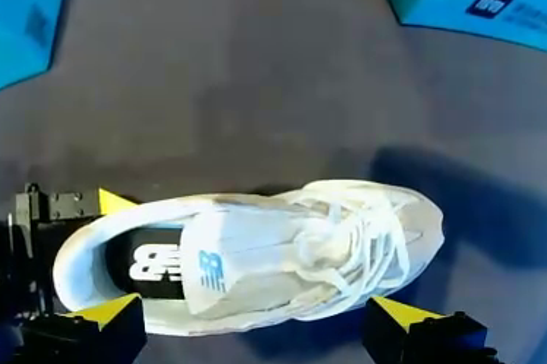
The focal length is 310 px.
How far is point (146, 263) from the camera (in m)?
0.216
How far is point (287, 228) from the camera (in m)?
0.172
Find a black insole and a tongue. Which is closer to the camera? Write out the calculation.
Black insole: pixel (142, 256), depth ≈ 21.6 cm
Tongue: pixel (237, 249), depth ≈ 17.1 cm
Comparison: 17.1 < 21.6
Answer: tongue
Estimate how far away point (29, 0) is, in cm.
21.3
